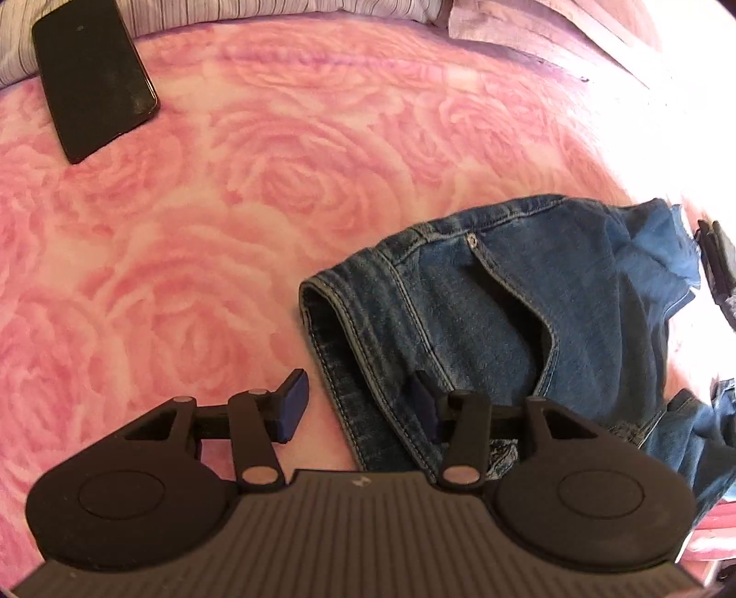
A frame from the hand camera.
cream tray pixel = Cream tray not visible.
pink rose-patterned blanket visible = True.
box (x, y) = Not in the image.
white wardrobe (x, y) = Not in view.
